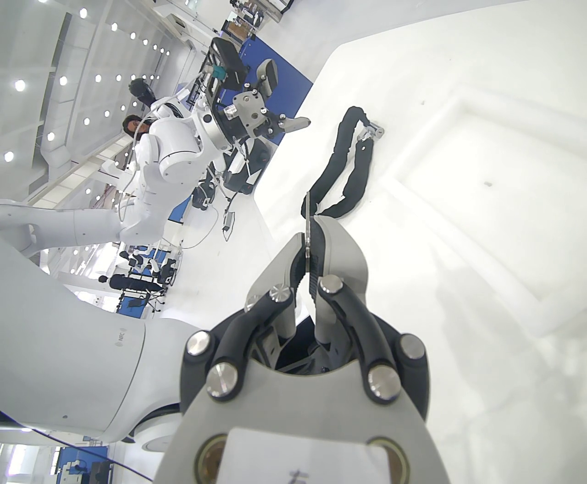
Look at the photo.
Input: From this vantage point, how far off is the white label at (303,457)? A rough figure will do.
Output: Somewhere near 4 centimeters.
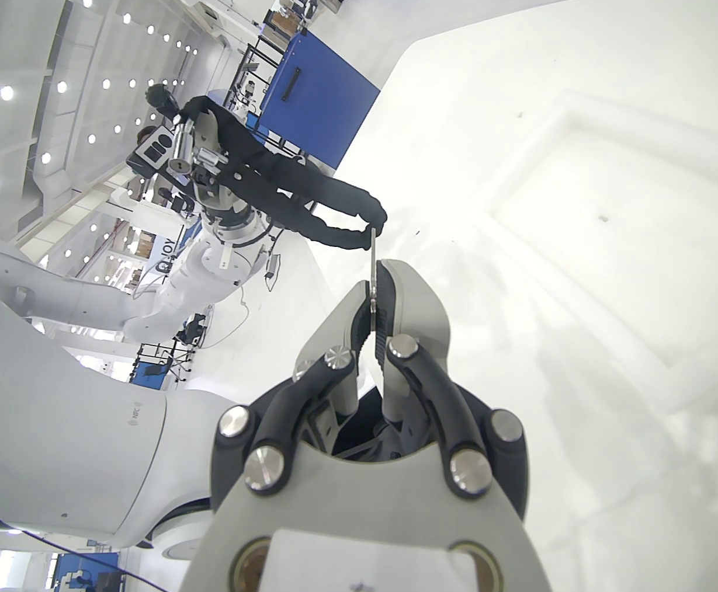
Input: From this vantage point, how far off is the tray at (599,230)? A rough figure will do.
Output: Somewhere near 24 centimeters.
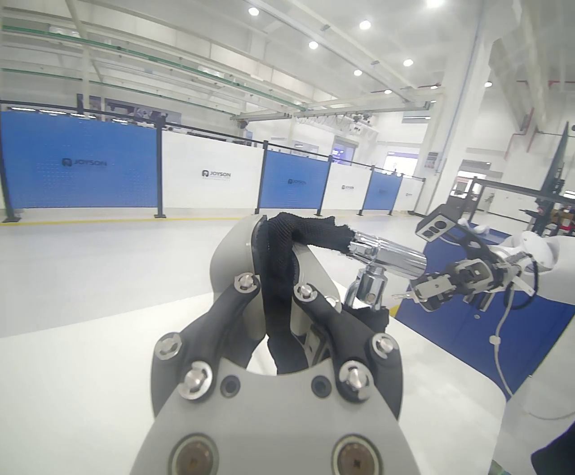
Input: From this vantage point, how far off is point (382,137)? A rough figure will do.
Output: Somewhere near 646 centimeters.
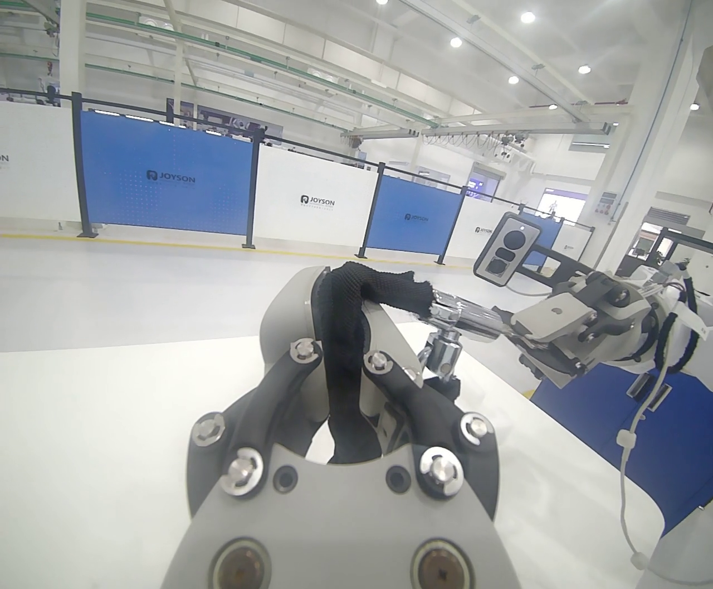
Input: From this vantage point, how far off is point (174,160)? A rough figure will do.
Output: Somewhere near 244 centimeters.
